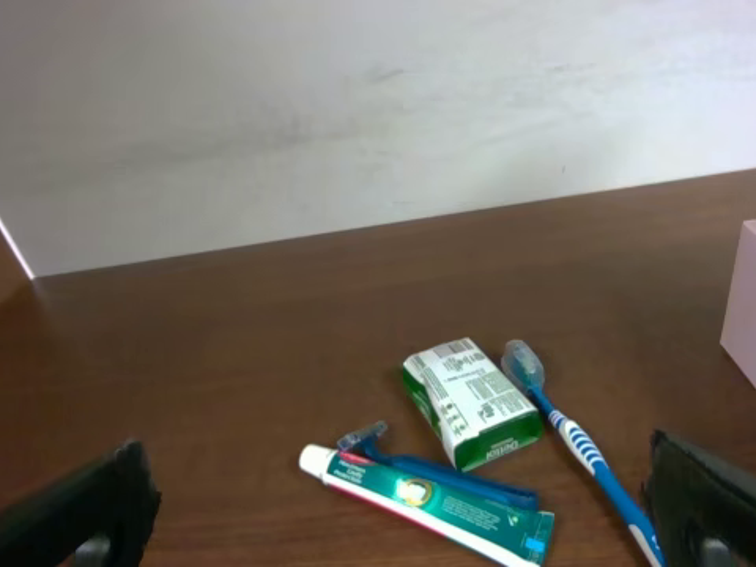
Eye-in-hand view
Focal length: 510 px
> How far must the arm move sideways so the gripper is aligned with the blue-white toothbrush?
right: 7.8 cm
